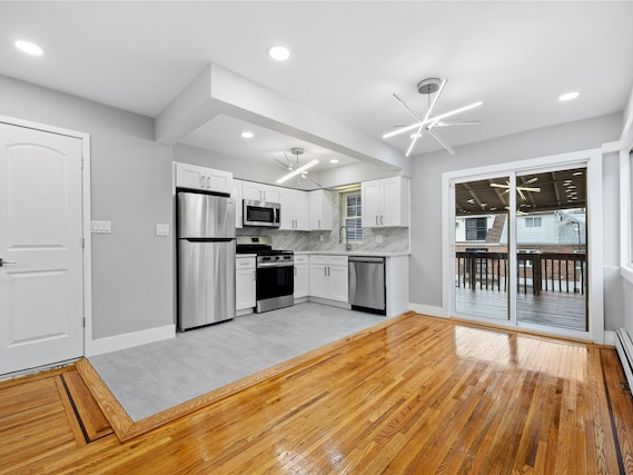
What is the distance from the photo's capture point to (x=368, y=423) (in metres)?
1.84

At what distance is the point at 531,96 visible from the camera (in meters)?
2.94

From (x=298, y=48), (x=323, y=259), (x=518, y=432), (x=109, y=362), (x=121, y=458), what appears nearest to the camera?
(x=121, y=458)

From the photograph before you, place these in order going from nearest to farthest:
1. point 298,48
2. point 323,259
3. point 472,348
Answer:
1. point 298,48
2. point 472,348
3. point 323,259

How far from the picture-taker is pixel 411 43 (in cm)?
215

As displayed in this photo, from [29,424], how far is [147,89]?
267 cm

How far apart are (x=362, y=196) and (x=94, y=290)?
3922mm

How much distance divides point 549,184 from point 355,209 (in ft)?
9.59

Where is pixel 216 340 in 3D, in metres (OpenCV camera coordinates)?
(-1.11, 1.14, 3.28)

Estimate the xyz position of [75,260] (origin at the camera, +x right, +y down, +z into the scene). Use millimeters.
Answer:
(-2271, 220, 2749)

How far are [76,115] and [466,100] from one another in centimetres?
375

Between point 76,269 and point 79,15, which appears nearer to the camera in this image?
point 79,15

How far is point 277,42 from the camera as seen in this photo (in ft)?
6.93

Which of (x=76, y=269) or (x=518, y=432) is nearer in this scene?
(x=518, y=432)

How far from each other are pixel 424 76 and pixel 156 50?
211cm

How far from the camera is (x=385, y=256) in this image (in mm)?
4431

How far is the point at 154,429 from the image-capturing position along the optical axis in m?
1.74

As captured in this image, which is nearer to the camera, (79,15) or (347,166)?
(79,15)

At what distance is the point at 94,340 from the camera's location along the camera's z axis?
2837 millimetres

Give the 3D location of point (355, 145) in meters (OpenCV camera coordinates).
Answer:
(0.46, -1.12, 3.67)

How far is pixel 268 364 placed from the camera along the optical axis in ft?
8.72

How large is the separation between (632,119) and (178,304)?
4768 millimetres

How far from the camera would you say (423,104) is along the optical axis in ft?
10.1
